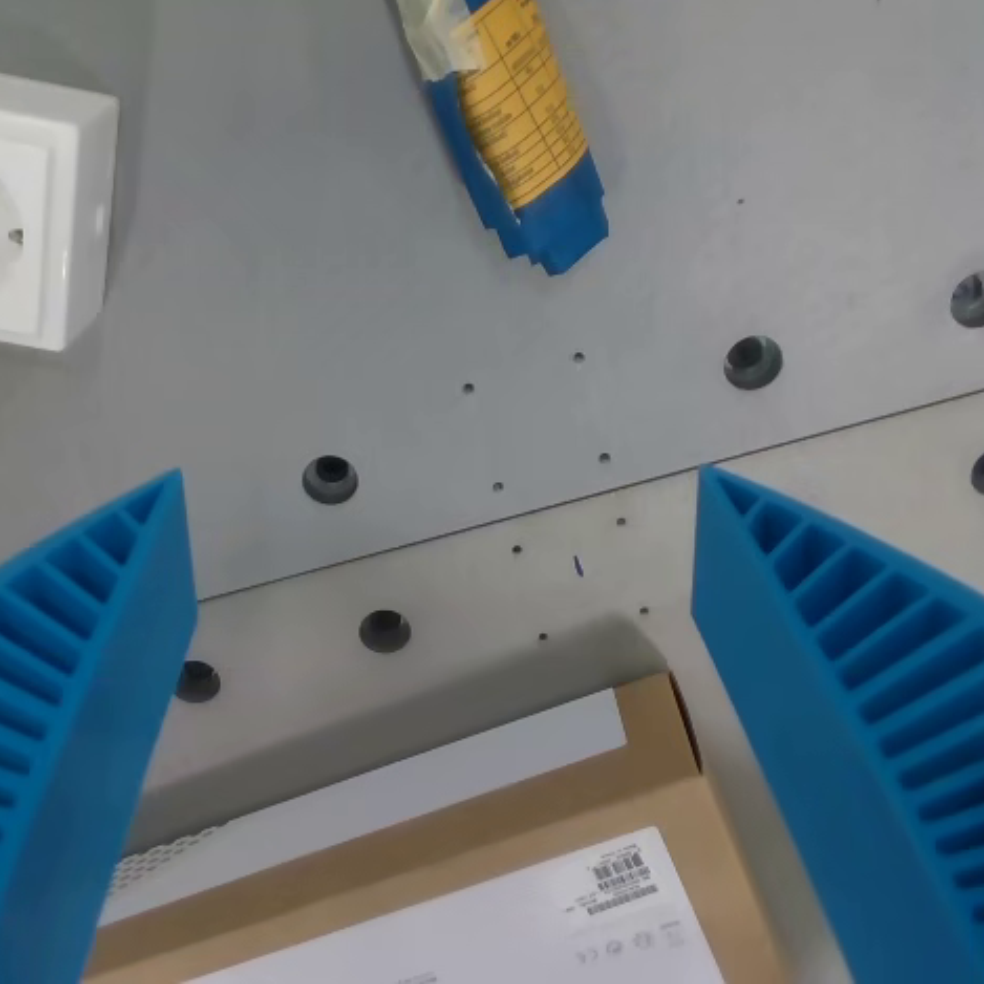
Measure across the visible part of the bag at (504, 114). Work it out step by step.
True size ≈ 3.6 cm
Edges: (444, 136), (569, 91)
Apparent size = sqrt((569 - 444)^2 + (136 - 91)^2) = 133 px
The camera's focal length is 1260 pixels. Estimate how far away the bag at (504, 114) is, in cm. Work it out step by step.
Depth = focal length * true size / apparent size = 1260 * 3.6 / 133 = 34.1 cm
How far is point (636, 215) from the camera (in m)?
0.381
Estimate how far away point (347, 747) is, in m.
0.465
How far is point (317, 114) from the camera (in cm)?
36.7
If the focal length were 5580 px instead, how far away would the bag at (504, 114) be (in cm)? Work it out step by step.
Depth = focal length * true size / apparent size = 5580 * 3.6 / 133 = 151.0 cm
